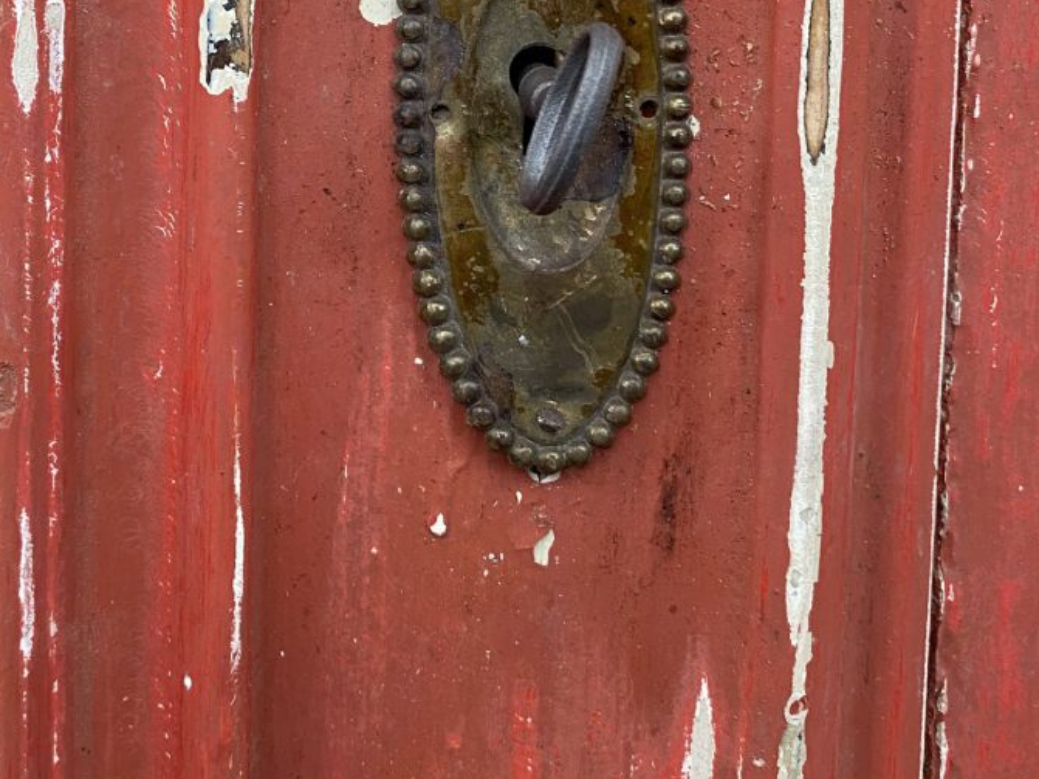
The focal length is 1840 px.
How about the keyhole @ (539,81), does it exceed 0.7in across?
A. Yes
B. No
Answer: B.
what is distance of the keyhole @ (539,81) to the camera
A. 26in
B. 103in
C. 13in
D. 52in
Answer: C.
